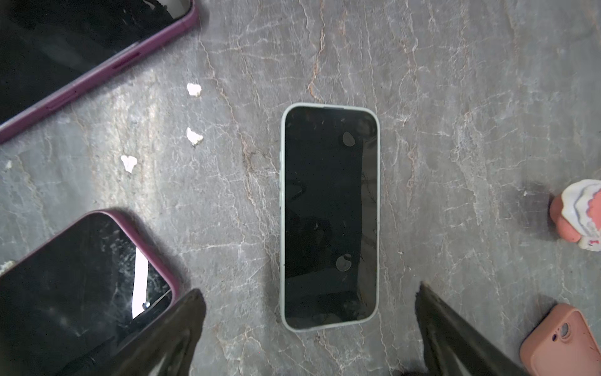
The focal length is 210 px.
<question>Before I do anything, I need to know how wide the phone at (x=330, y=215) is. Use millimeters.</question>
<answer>About 76 millimeters</answer>
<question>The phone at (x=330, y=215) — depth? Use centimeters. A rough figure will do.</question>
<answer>About 16 centimeters</answer>
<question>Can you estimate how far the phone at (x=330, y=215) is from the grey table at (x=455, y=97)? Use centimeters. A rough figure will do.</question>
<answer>About 15 centimeters</answer>
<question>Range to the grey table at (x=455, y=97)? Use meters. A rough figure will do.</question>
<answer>About 0.19 meters</answer>
